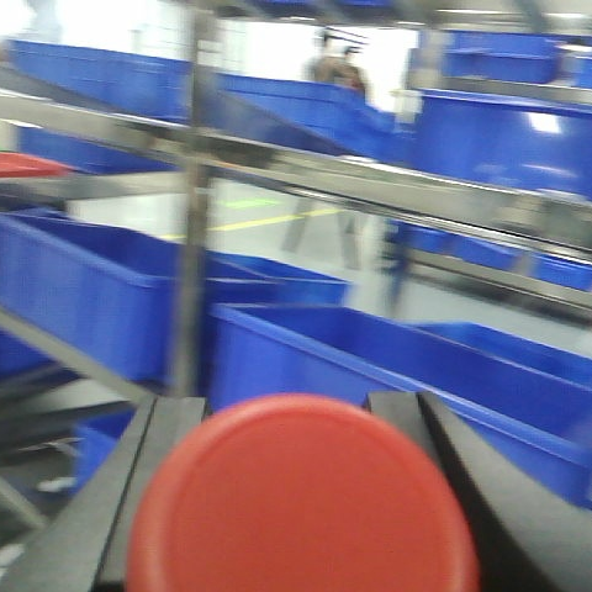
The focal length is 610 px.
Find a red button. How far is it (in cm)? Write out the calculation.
Location: (300, 505)
Endpoints: (144, 492), (452, 492)
Span in the image = 452 - 144 = 308 px
Physical span ≈ 3.7 cm
Distance from the camera = focal length · physical span / span in the image = 610 · 3.7 / 308 = 7.3 cm
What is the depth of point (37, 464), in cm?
155.1
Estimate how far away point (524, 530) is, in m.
0.073
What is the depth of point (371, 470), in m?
0.075
